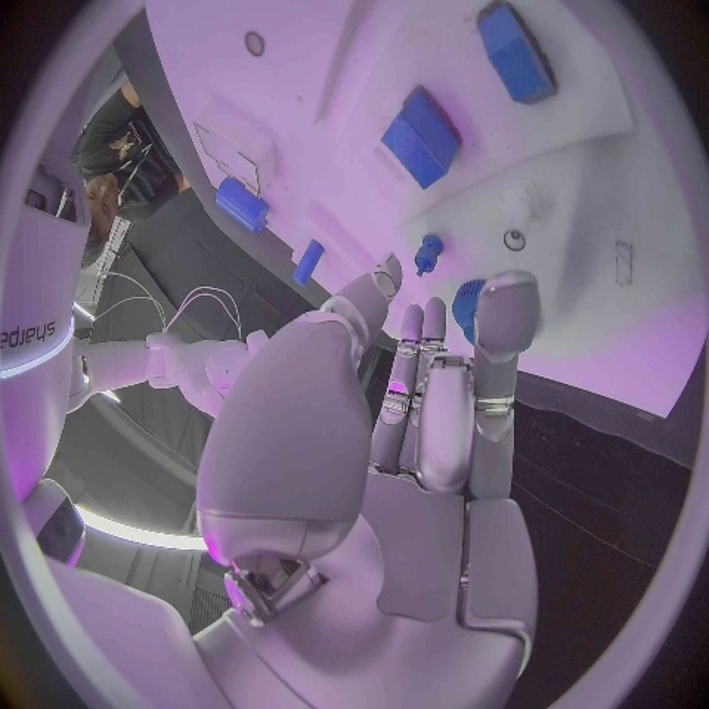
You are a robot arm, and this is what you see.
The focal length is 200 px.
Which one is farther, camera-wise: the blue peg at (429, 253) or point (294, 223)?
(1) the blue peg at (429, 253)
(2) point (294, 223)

2

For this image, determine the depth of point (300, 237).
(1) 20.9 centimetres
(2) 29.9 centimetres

1

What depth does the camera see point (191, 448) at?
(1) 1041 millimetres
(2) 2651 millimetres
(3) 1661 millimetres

1

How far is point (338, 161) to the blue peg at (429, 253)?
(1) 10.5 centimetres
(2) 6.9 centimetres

2

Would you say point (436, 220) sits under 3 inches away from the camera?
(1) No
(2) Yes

1

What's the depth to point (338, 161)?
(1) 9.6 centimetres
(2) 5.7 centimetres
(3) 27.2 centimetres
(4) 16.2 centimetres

1

